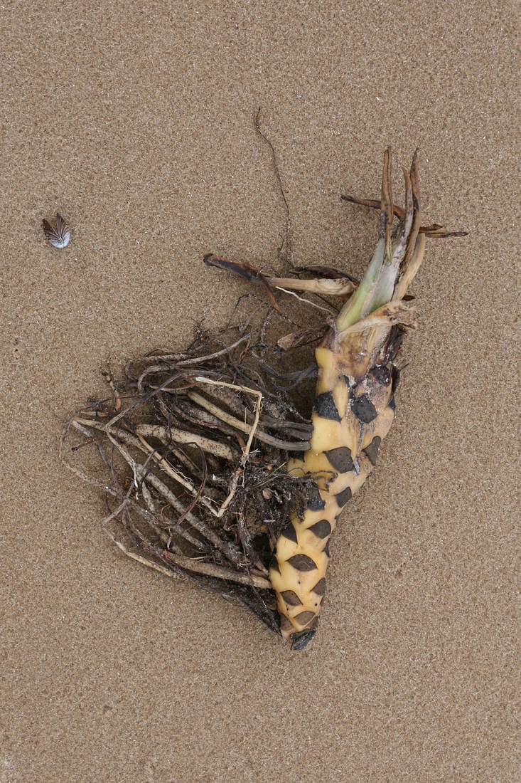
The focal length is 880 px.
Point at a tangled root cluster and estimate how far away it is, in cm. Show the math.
Pixel: (200, 462)
Opposite edges: (176, 354), (272, 628)
Size in pixels = √((272 − 176)² + (628 − 354)²) = 290 px
Physical size ≈ 20.6 cm
Depth = focal length × physical size / size in pixels = 880 × 20.6 / 290 = 62.5 cm
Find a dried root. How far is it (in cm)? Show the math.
Pixel: (253, 435)
Opposite edges: (163, 571), (417, 161)
Size in pixels = √((417 − 163)² + (571 − 161)²) = 482 px
Physical size ≈ 33.8 cm
Depth = focal length × physical size / size in pixels = 880 × 33.8 / 482 = 61.7 cm
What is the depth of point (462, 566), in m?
0.668
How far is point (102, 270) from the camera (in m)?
0.639
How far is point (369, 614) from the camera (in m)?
0.660
